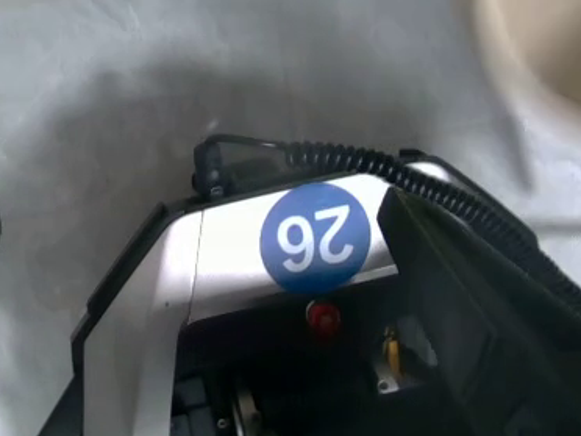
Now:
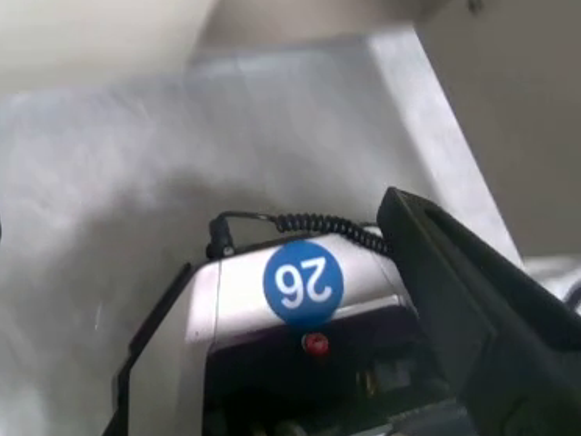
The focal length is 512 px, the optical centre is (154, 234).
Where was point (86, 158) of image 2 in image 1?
[60, 86]
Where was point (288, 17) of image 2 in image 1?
out of view
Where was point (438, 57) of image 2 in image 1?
out of view
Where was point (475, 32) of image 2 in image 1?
out of view
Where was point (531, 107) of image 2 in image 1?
out of view
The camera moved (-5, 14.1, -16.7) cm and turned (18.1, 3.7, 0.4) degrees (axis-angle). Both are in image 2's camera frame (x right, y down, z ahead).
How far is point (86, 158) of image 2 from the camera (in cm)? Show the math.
Same point in image 1: (60, 86)
Lens distortion: small
With the camera's turn undone = (60, 86) rotated by (-18.1, -3.7, -0.4) degrees = (29, 252)
Disparity in y = 252 − 158 = 94 px
Pixels from centre = 252 − 234 = 18 px
Depth = (focal length × move down − pixels from centre × move ahead) ÷ disparity = (512 × 14.1 − 18 × (-16.7)) ÷ 94 = (7219.2 − (-300.6)) ÷ 94 = 7519.8 ÷ 94 = 80.0 cm
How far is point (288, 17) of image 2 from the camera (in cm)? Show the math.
Same point in image 1: out of view, so can't triangulate
Depth by eye ≈ 64.3 cm
